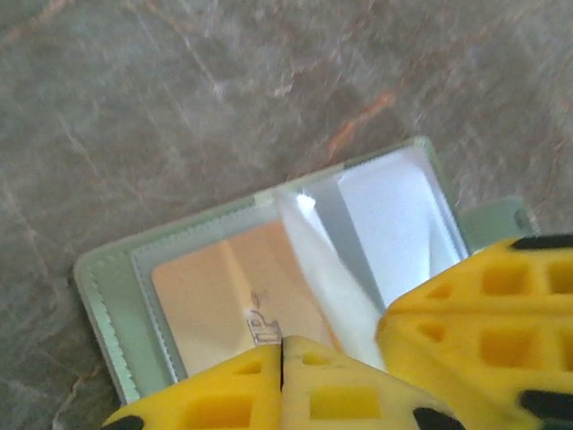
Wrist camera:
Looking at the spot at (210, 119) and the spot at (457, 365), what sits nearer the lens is the spot at (457, 365).
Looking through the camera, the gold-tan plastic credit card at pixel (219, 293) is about 5 inches away.
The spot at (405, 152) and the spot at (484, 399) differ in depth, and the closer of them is the spot at (484, 399).
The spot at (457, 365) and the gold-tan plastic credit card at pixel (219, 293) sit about 3 inches from each other.
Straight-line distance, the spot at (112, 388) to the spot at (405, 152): 6 inches.
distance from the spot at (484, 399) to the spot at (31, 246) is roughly 4 inches
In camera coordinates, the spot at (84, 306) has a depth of 4 inches.
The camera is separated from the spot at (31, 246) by 4 inches.
